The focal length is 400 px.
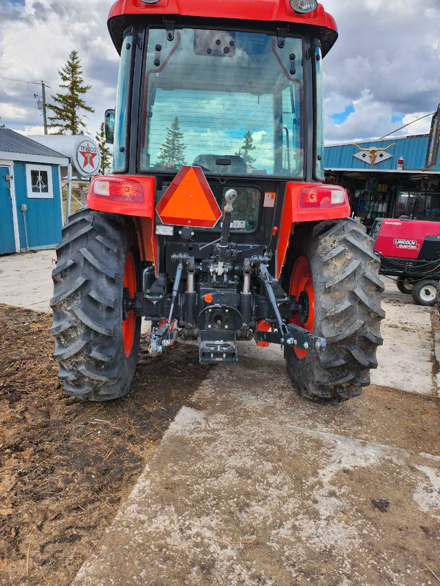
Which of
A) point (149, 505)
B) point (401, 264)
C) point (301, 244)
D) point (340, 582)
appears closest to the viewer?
point (340, 582)

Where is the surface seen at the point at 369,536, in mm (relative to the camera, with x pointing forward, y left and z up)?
(1994, -739, -1206)

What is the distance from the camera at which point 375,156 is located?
16297mm

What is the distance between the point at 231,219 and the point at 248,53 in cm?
118

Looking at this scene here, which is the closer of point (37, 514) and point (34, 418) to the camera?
point (37, 514)

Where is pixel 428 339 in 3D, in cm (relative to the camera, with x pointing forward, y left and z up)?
(529, -273, -60)

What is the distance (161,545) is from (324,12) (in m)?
3.41

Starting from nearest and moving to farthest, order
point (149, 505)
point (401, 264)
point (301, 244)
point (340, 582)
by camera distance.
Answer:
1. point (340, 582)
2. point (149, 505)
3. point (301, 244)
4. point (401, 264)

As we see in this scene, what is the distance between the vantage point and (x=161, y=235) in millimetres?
3111

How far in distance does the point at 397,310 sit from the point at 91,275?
5.55m

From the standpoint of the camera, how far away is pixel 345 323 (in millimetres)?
2699

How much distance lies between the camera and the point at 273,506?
7.04 feet

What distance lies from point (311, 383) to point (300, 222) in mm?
1268

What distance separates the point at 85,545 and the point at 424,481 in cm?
193

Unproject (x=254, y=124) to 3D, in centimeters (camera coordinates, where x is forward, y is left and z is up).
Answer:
(293, -25, 123)

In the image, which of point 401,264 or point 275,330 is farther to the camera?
point 401,264

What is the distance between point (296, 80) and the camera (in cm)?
294

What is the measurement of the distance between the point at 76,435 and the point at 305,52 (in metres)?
3.11

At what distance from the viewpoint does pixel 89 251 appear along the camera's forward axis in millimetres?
2691

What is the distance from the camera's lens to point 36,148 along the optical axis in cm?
1173

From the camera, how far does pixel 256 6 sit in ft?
9.02

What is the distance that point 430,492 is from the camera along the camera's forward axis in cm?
233

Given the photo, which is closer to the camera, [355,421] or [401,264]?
[355,421]
